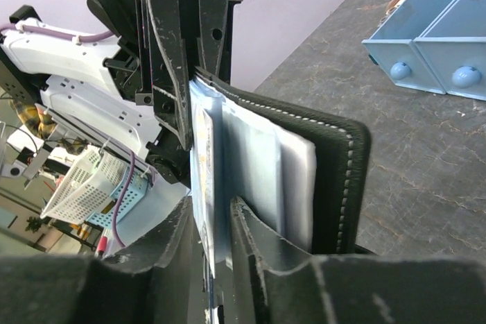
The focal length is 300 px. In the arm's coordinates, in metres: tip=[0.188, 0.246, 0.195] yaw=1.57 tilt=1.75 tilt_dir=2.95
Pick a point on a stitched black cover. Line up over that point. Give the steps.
Stitched black cover: pixel (338, 173)
Spot straight below the gripper: (213, 201)
Error right in the image ~ 0.061 m
Error up in the image ~ -0.039 m (as if seen from straight overhead; perspective puts the point's pixel above the landing spot)
Image right, in the arm's axes = (cos(yaw), sin(yaw)) = (cos(1.57), sin(1.57)) = (0.001, 1.000)
Image up, in the arm's axes = (-sin(yaw), cos(yaw)) = (-1.000, 0.001)
Move = error right * image right + error up * image up = 0.061 * (0.001, 1.000) + (-0.039) * (-1.000, 0.001) = (0.039, 0.061) m
New position = tip + move = (0.188, 0.246) + (0.039, 0.061) = (0.227, 0.307) m
Distance to move = sqrt(0.039**2 + 0.061**2) = 0.072 m
Already lined up (within 0.02 m)? 0.072 >= 0.02, so no
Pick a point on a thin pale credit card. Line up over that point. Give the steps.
Thin pale credit card: pixel (203, 145)
Spot straight below the gripper: (213, 201)
Error right in the image ~ 0.012 m (as if seen from straight overhead; perspective puts the point's pixel left of the landing spot)
Error up in the image ~ 0.018 m
Image right, in the arm's axes = (cos(yaw), sin(yaw)) = (cos(1.57), sin(1.57)) = (0.001, 1.000)
Image up, in the arm's axes = (-sin(yaw), cos(yaw)) = (-1.000, 0.001)
Move = error right * image right + error up * image up = 0.012 * (0.001, 1.000) + 0.018 * (-1.000, 0.001) = (-0.018, 0.012) m
New position = tip + move = (0.188, 0.246) + (-0.018, 0.012) = (0.170, 0.258) m
Distance to move = sqrt((-0.018)**2 + 0.012**2) = 0.022 m
Already lined up (within 0.02 m)? 0.022 >= 0.02, so no
